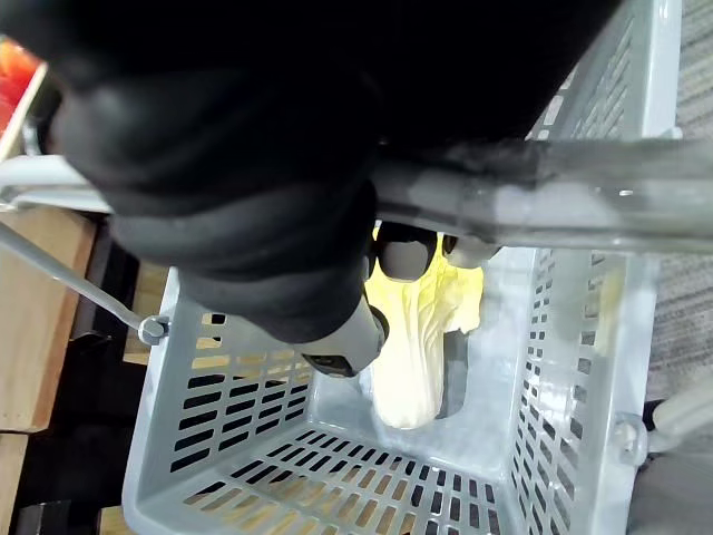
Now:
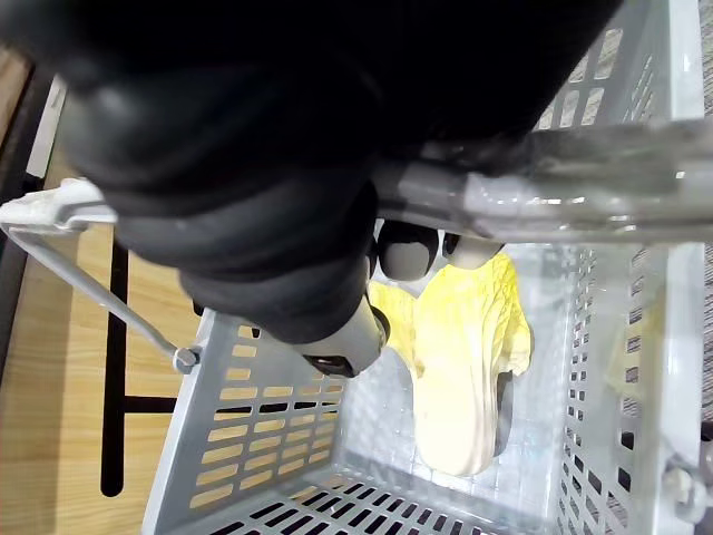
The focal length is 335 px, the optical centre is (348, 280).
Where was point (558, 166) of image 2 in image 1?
moved
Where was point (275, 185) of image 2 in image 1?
on the gripper
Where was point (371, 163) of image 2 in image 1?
on the gripper
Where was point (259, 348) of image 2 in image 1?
hidden
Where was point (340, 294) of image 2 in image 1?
on the gripper
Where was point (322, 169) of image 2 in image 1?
on the gripper
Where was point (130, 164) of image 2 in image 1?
on the gripper
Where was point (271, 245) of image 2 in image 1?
on the gripper
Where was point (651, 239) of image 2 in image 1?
on the gripper
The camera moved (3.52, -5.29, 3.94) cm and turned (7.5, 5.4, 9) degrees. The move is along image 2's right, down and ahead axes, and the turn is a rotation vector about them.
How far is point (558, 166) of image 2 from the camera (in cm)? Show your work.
Match in image 1: it moved, so can't triangulate
Depth ~ 5.7 cm
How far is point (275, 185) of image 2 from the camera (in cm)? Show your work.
Match in image 1: it moves with the camera, so can't triangulate
Depth ~ 5.0 cm
